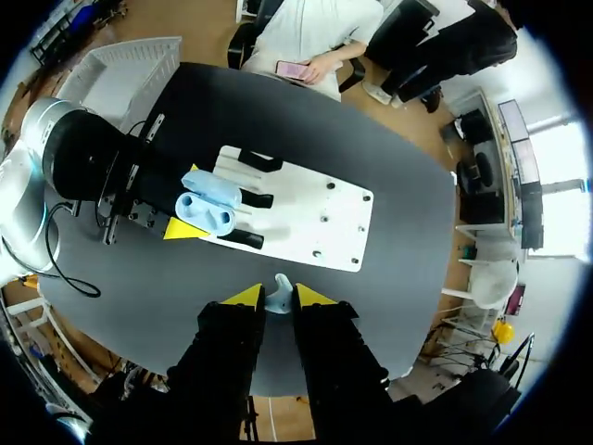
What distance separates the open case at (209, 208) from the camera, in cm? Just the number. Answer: 13.8
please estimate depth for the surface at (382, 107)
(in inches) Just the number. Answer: 52.6
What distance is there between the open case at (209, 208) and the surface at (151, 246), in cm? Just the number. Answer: 22.2
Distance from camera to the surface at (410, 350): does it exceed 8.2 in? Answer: Yes.
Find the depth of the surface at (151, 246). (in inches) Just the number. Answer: 10.7
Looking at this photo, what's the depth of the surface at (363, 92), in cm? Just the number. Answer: 130.5
